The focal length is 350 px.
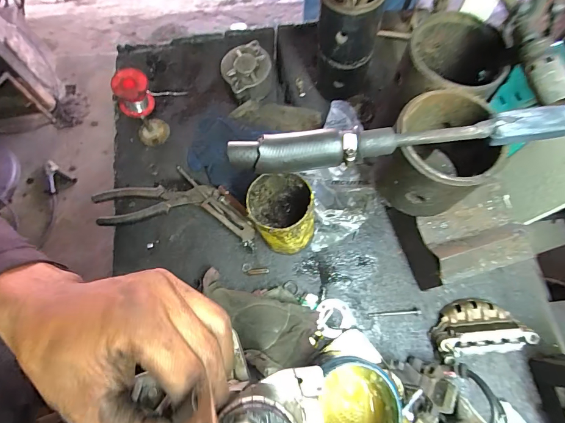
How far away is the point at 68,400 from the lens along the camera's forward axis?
0.177m

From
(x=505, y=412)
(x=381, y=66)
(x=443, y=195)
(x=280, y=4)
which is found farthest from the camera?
(x=280, y=4)

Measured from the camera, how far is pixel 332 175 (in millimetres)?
486

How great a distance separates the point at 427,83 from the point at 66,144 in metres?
1.641

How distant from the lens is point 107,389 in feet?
0.585

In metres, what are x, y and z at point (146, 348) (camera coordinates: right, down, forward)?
(-0.068, 0.069, 0.174)

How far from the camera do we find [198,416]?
0.157 meters

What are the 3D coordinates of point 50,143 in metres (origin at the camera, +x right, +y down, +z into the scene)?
(-1.031, -0.302, 1.536)

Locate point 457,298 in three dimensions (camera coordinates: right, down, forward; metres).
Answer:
(0.230, 0.115, 0.455)

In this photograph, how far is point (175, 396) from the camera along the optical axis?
0.580ft

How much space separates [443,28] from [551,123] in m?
0.143

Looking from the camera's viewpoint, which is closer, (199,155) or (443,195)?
(443,195)

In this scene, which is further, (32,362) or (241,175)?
(241,175)

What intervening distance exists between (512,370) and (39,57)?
1.903 metres

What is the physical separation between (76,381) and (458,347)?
0.398 meters

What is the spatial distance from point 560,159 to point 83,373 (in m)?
0.670

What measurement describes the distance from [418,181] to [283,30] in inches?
18.43

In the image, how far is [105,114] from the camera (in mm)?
1539

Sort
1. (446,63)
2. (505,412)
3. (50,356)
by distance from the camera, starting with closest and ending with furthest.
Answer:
(50,356)
(446,63)
(505,412)

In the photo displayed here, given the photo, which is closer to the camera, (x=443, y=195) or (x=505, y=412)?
(x=443, y=195)

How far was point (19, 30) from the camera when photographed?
1.452 metres

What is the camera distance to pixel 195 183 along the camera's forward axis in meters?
0.514

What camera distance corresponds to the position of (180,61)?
604mm
